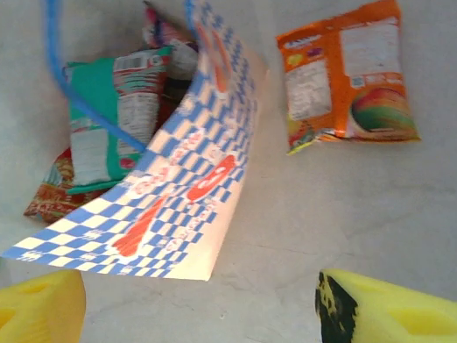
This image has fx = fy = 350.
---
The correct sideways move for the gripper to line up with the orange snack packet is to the right.
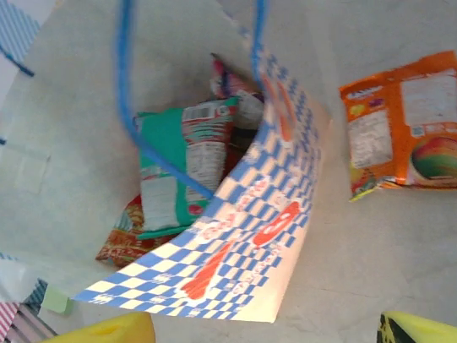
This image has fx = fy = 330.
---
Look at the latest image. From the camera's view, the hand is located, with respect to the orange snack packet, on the left.
